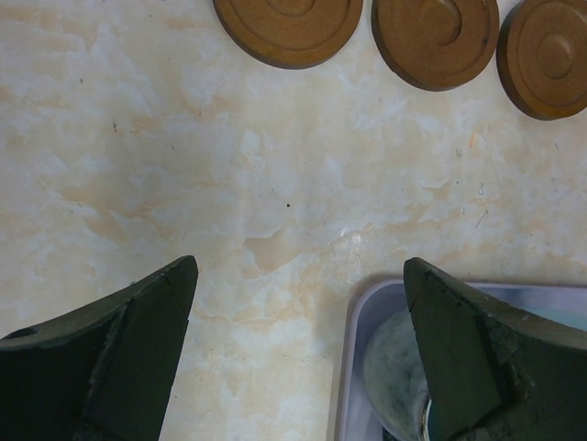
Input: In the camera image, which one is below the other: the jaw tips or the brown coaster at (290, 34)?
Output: the jaw tips
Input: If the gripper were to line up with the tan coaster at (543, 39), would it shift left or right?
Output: right
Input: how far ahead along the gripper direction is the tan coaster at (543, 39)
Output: 24 centimetres
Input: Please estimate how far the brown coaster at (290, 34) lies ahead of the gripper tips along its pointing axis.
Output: 18 centimetres
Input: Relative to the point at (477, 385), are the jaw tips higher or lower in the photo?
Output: higher
